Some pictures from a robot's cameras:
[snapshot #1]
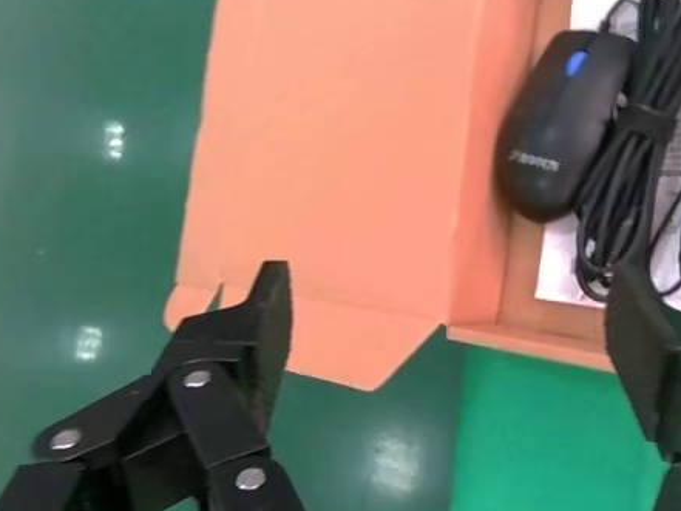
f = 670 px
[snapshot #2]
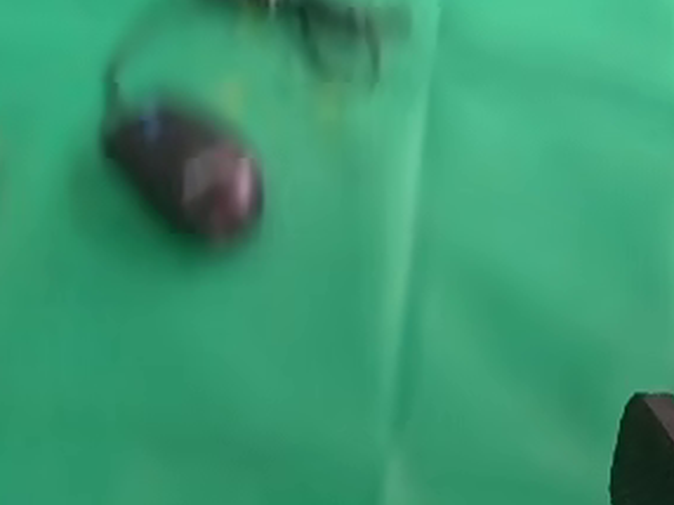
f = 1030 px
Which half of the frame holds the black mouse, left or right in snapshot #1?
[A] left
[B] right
B
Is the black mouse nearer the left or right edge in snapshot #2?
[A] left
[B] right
A
